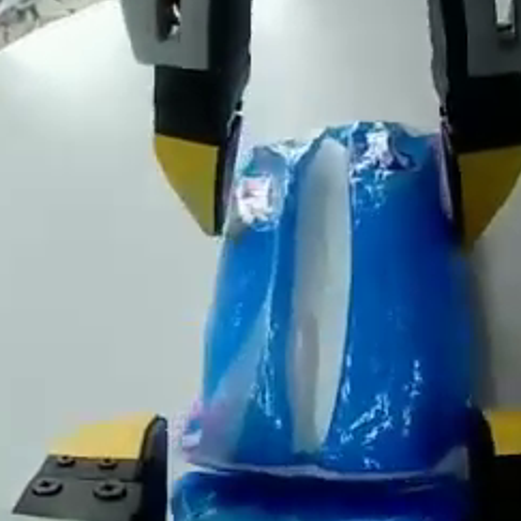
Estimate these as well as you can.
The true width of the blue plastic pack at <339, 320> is 7.9 centimetres.
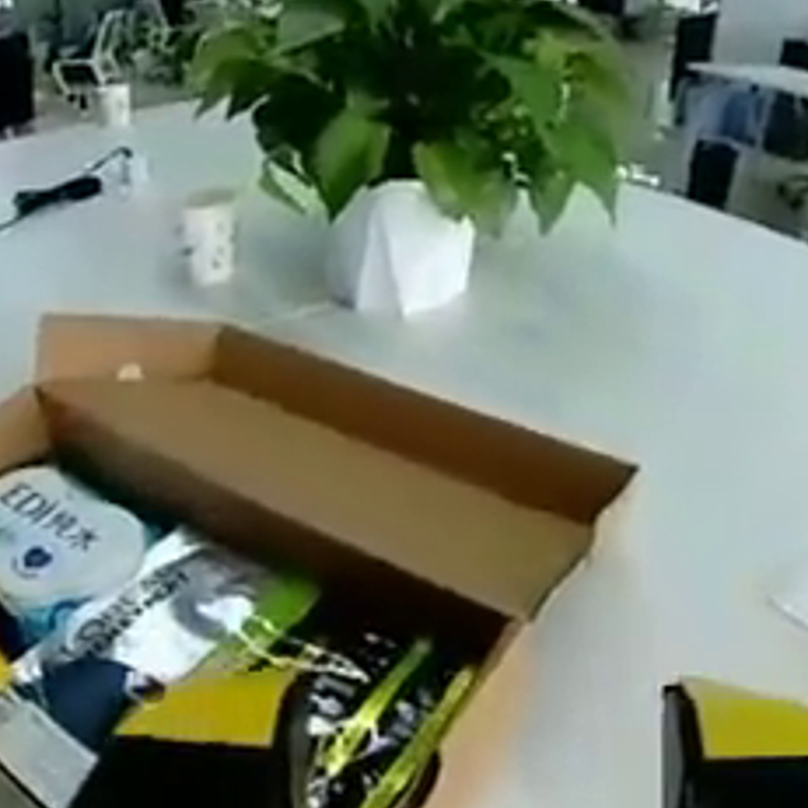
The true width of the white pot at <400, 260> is 12.6 centimetres.
